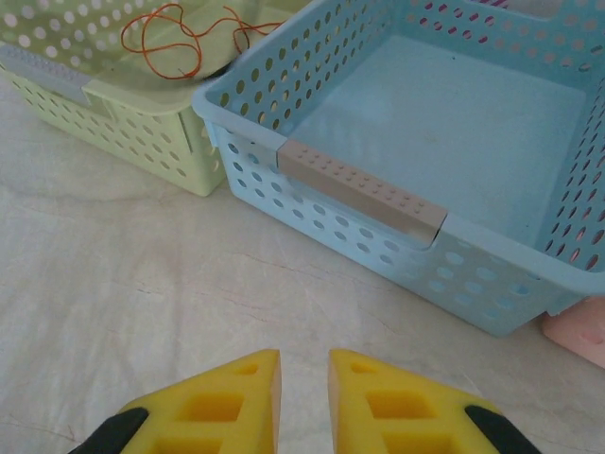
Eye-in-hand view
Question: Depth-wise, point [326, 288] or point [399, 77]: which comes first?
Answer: Point [326, 288]

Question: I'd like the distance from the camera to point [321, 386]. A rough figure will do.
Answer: 19 cm

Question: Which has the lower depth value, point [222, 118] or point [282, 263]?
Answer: Point [222, 118]

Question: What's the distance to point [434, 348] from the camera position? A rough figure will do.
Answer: 20 cm

